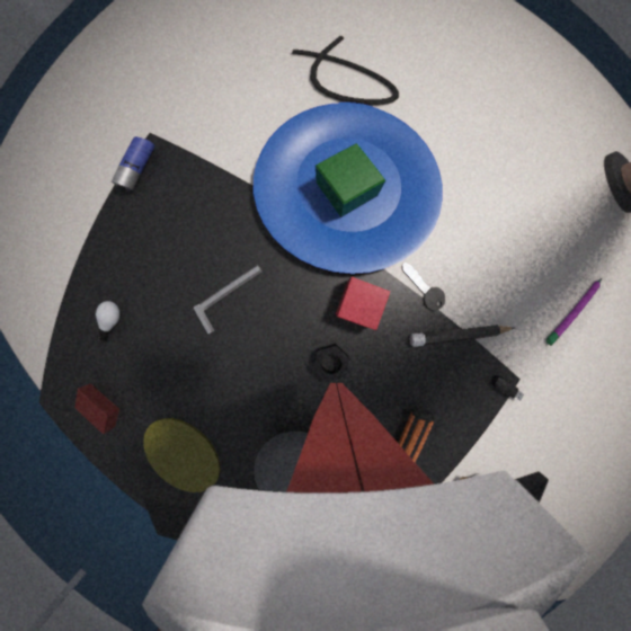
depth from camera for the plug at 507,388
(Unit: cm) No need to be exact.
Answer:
21
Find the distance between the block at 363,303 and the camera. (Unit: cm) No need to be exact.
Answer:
19
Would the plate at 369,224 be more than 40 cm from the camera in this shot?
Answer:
nope
